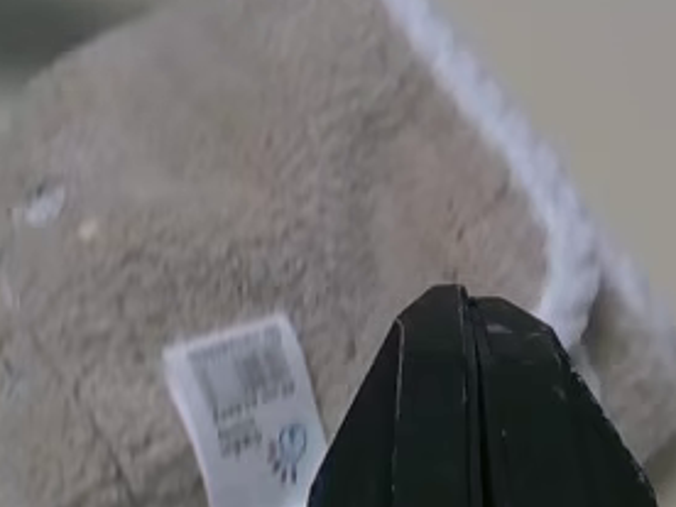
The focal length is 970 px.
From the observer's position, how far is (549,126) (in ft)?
0.974

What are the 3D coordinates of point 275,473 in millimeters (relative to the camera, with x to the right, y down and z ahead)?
(-11, 39, 172)

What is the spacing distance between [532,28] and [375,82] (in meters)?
0.152

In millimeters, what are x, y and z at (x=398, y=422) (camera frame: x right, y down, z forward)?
(6, 17, 94)

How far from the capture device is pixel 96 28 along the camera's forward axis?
0.330 metres

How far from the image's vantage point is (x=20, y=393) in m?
0.193

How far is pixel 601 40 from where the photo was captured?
1.101 feet

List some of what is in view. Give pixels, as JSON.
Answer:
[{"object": "towel", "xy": [280, 322]}, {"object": "white label", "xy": [248, 412]}]

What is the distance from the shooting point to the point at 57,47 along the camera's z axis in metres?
0.320

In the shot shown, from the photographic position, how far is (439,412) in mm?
95

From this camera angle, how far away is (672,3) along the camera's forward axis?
0.357 metres

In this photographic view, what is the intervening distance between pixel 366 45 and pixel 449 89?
0.022 m

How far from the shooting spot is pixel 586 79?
0.318 metres

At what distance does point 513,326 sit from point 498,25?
0.250 meters
